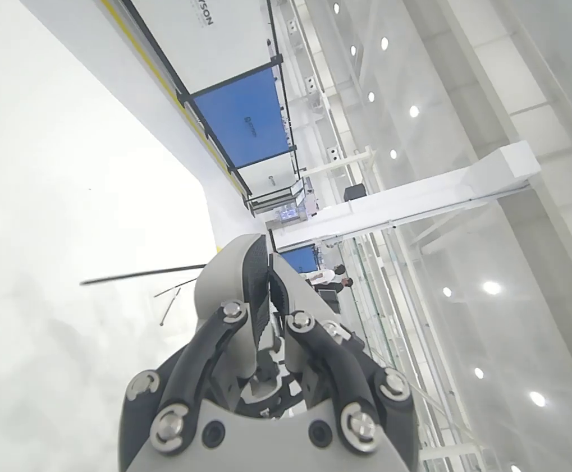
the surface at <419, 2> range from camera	3.04 metres
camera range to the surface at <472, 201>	2.57 metres
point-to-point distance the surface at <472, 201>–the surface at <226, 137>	2.45 metres
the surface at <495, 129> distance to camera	2.54 metres
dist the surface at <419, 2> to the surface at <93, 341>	4.20 metres
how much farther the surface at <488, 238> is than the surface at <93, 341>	2.57 metres
